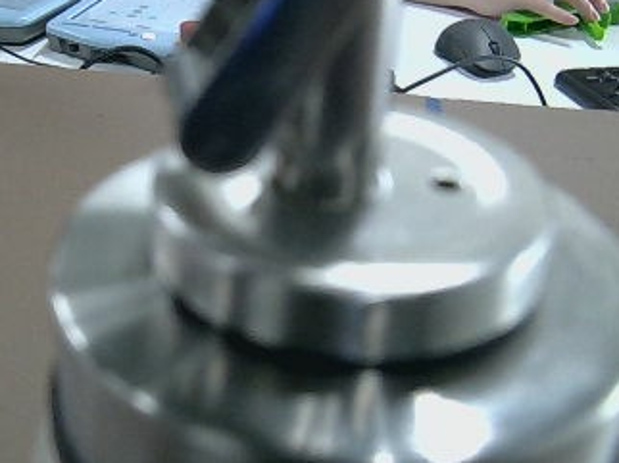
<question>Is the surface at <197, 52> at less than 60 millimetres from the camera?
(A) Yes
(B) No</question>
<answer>(B) No</answer>
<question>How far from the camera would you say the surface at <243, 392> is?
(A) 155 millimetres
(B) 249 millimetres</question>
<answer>(A) 155 millimetres</answer>
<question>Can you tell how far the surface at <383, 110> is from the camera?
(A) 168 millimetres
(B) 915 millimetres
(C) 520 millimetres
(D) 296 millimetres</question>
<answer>(A) 168 millimetres</answer>
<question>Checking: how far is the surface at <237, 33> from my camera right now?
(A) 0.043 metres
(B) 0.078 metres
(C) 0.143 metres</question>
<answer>(C) 0.143 metres</answer>
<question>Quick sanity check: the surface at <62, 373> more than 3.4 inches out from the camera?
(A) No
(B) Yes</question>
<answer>(B) Yes</answer>
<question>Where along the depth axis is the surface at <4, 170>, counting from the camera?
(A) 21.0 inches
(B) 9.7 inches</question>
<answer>(A) 21.0 inches</answer>
